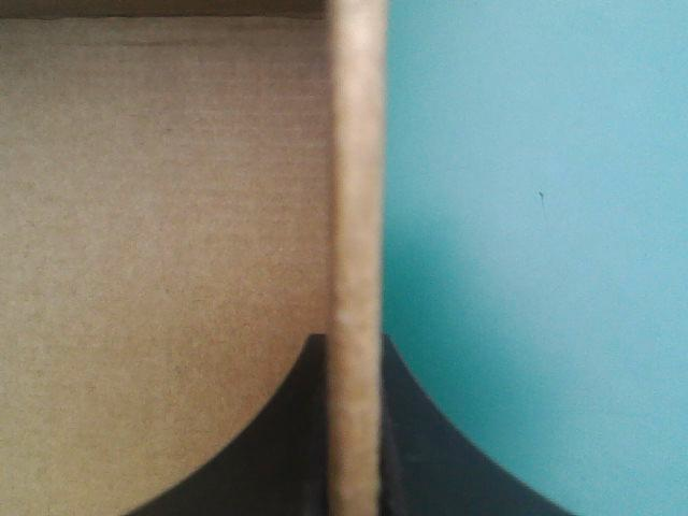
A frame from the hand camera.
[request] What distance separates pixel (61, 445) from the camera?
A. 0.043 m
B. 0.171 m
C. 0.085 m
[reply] B
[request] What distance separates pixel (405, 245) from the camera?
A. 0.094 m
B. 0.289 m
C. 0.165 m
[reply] B
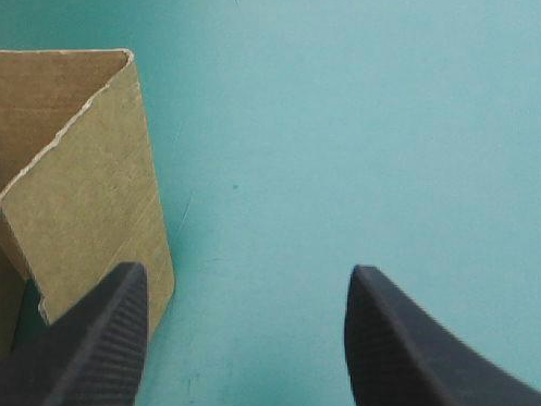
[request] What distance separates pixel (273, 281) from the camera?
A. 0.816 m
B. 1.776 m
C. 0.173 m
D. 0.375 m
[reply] D
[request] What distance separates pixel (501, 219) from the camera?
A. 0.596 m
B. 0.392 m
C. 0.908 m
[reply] B
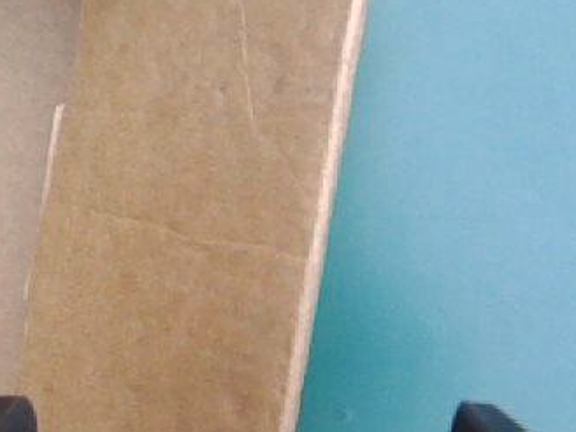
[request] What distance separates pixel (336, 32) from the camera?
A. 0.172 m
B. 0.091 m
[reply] A
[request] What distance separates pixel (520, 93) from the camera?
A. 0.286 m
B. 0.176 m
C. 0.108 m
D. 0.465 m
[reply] A
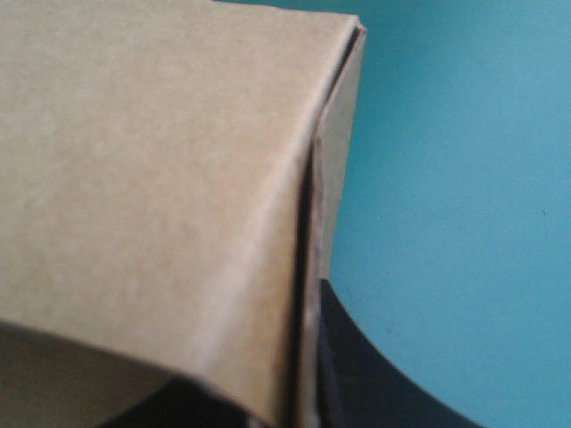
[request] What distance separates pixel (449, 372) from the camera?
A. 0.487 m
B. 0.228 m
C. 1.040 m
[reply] B
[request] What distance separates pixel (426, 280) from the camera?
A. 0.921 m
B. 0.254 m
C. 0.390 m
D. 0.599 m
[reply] B
